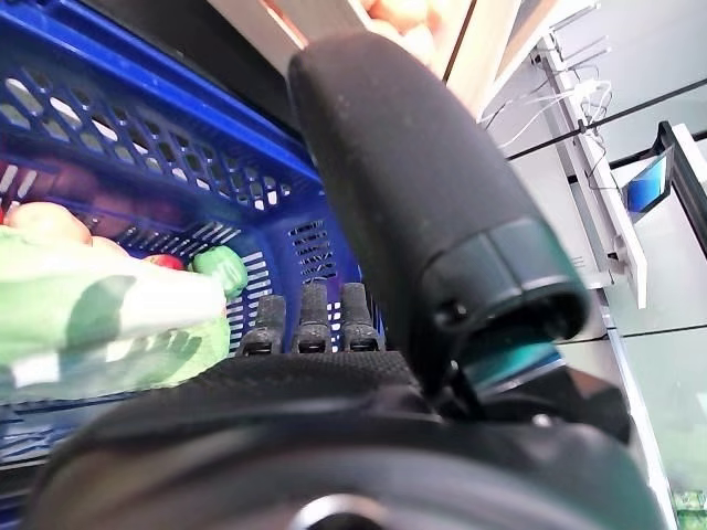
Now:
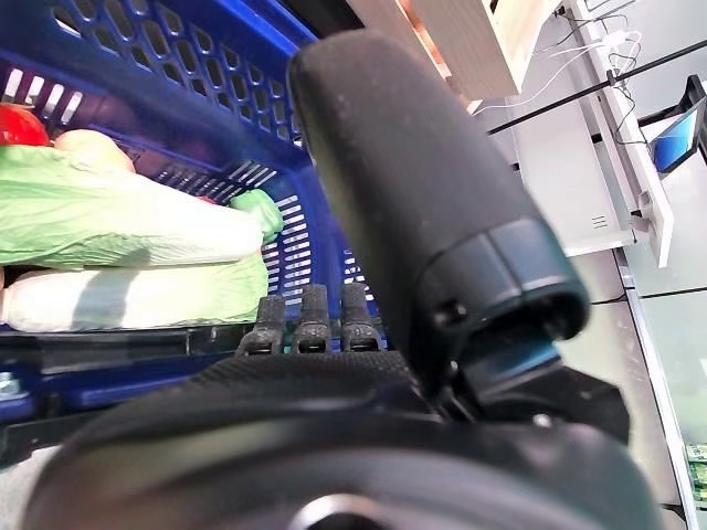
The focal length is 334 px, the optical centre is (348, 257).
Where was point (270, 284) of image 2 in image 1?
[231, 340]
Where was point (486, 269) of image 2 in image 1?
on the gripper
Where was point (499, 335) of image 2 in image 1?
on the gripper
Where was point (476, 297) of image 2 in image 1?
on the gripper
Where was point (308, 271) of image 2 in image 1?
hidden
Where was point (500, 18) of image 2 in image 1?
hidden
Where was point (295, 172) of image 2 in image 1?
[259, 231]
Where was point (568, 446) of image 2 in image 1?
on the gripper
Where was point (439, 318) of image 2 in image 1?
on the gripper
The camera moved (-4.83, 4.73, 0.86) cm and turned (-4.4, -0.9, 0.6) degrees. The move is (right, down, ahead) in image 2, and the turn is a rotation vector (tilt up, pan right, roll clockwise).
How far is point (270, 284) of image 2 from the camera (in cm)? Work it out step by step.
Match in image 1: (231, 340)
Lens distortion: small
Corrected for the turn = (231, 340) rotated by (4.4, 0.9, -0.6) degrees = (239, 314)
Disparity in x = 239 - 270 = -31 px
Pixels from centre = 239 - 348 = -109 px
Depth = (focal length * move right - pixels from centre * move ahead) / disparity = (334 * (-4.83) - (-109) * 0.86) / (-31) = (-1613.22 - (-93.74)) / (-31) = -1519.48 / (-31) = 49.0 cm
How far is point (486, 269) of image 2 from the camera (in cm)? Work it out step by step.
Match in image 1: it moves with the camera, so can't triangulate
Depth ≈ 5.2 cm
